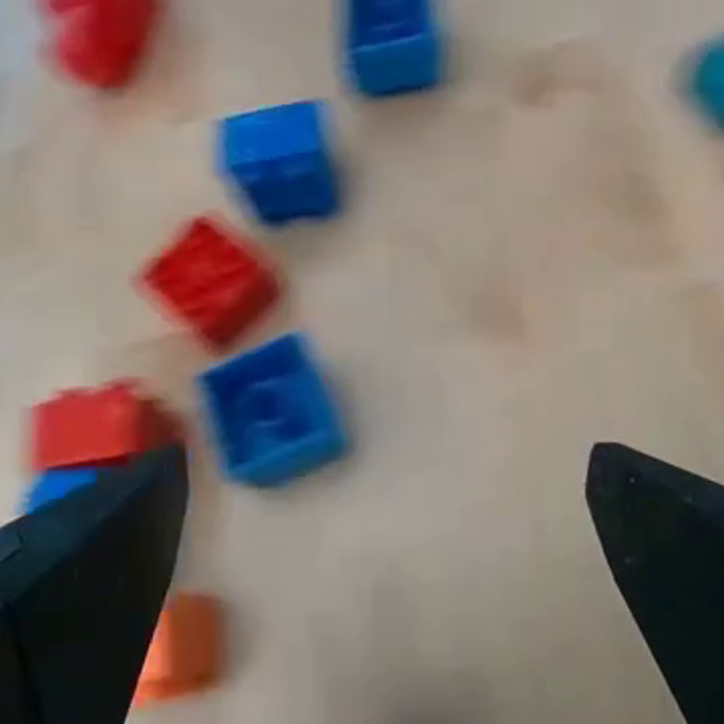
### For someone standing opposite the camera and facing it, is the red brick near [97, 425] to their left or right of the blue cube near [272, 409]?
Right.

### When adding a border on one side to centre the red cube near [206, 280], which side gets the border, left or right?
Left.

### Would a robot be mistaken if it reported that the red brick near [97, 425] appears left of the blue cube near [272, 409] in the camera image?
No.

